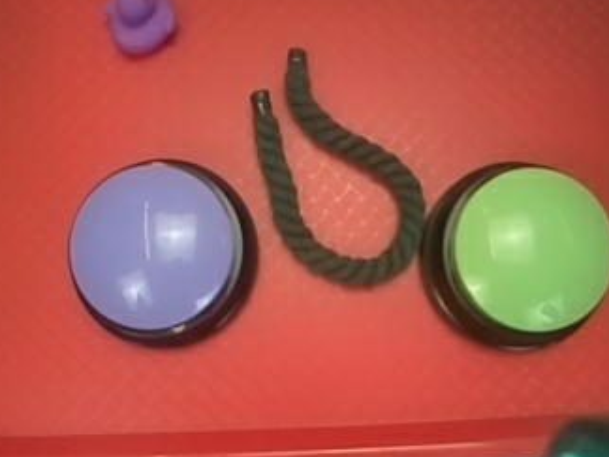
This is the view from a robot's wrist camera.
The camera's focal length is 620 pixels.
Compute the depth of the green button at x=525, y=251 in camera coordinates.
26.1 centimeters

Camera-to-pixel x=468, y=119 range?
31.1 centimeters

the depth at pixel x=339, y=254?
29.8 centimeters

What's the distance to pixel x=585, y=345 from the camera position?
28.9 centimeters

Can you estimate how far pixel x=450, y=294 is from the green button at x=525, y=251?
3.8 centimeters

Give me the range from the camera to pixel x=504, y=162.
29.9 centimeters

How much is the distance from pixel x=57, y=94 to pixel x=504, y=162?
22.2 centimeters

